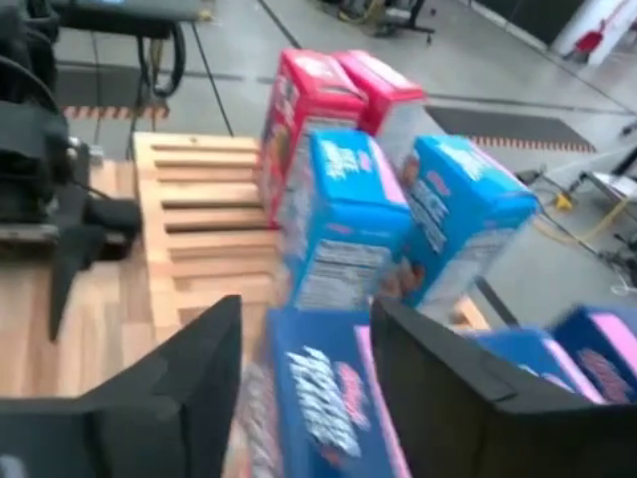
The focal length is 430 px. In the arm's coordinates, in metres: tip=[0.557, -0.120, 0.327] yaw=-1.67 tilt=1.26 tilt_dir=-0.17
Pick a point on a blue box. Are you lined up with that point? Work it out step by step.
Blue box: pixel (317, 397)
Where the gripper would land if lowered straight down: (278, 382)
Gap right in the image ≈ 0.011 m
Gap up in the image ≈ -0.004 m
Image right, in the arm's axes = (cos(yaw), sin(yaw)) = (cos(-1.67), sin(-1.67)) = (-0.099, -0.995)
Image up, in the arm's axes = (-sin(yaw), cos(yaw)) = (0.995, -0.099)
Move = gap right × image right + gap up × image up = 0.011 × (-0.099, -0.995) + (-0.004) × (0.995, -0.099) = (-0.005, -0.011) m
Target = tip + move = (0.557, -0.120) + (-0.005, -0.011) = (0.552, -0.131) m
Length of the move = √((-0.005)² + (-0.011)²) = 0.012 m
Lined up (within 0.02 m)? 0.012 < 0.02, so yes
